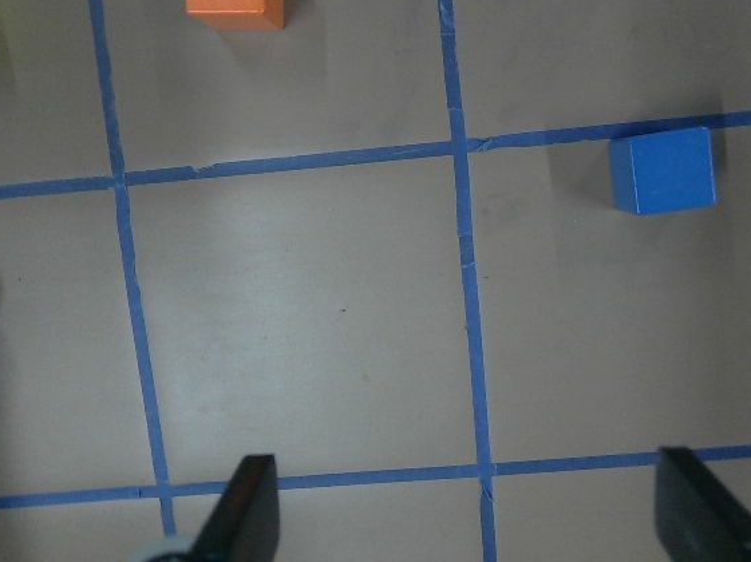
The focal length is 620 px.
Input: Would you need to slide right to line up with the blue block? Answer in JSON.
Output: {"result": true}
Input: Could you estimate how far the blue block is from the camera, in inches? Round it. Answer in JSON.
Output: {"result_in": 15}
